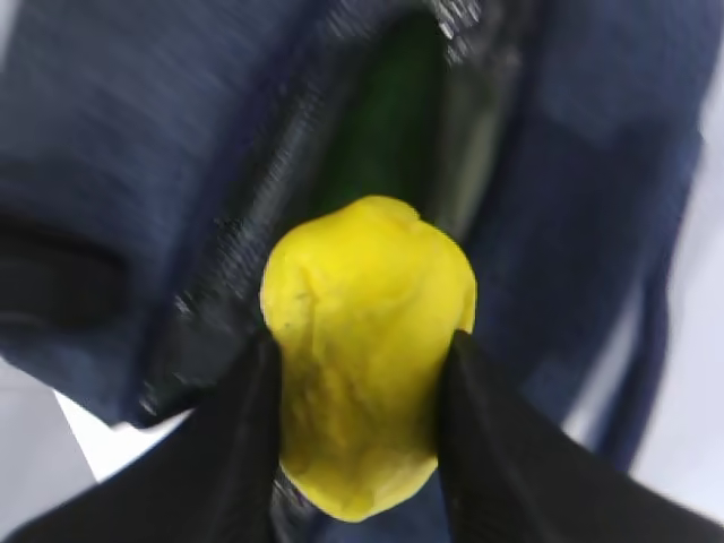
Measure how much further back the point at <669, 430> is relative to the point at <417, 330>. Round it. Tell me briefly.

11 cm, approximately.

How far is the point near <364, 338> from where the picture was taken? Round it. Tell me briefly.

The depth is 10 cm.

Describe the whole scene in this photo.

A bright yellow, rounded object sits between two dark gripper fingers near the middle of the view. Behind it is a dark blue item, apparently fabric, with a long dark green object lying in it. Pale surfaces show around the edges, and the picture is rather blurry.

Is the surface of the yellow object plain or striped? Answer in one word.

Plain

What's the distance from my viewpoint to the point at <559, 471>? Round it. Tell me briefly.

It's roughly 7 cm from the lens.

